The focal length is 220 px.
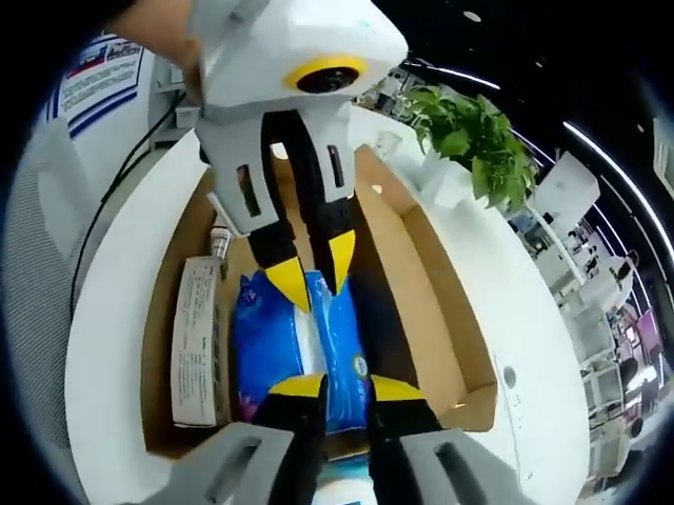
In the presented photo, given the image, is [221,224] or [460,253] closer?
[221,224]

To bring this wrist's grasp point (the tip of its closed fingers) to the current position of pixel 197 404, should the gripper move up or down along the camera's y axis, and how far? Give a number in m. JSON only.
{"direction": "down", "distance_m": 0.018}

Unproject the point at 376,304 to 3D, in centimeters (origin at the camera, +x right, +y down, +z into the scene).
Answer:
(2.2, 2.5, 16.5)

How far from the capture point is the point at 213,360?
110 mm

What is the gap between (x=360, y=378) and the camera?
0.448 ft

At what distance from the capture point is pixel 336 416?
0.12 m

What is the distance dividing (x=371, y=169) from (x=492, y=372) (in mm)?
303

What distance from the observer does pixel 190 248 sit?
0.487ft

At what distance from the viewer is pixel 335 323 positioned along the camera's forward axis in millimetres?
156

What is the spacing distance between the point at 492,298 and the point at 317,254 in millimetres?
383

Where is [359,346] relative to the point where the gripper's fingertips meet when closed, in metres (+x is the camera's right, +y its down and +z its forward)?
(-0.002, -0.001, 0.026)

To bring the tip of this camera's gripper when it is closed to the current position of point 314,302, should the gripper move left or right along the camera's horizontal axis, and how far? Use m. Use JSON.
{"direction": "left", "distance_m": 0.035}

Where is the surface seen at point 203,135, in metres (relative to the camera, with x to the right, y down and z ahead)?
(-0.062, -0.059, 0.068)

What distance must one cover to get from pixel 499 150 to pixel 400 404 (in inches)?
20.07

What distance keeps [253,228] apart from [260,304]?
0.244 ft

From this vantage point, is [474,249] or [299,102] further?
[474,249]

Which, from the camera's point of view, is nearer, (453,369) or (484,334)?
(453,369)

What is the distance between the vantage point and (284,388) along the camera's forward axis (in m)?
0.08

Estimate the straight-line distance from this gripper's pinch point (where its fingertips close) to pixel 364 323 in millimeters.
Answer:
45

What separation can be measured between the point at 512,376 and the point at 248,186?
429mm

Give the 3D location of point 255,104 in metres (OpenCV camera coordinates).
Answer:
(-0.036, -0.065, 0.063)

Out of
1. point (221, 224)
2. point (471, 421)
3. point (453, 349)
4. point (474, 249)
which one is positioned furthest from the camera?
point (474, 249)

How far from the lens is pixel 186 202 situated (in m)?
0.24

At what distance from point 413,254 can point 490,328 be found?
0.19m

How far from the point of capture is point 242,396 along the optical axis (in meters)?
0.12

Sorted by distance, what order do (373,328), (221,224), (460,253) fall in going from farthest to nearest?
(460,253), (221,224), (373,328)

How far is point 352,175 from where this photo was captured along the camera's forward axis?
0.12 m
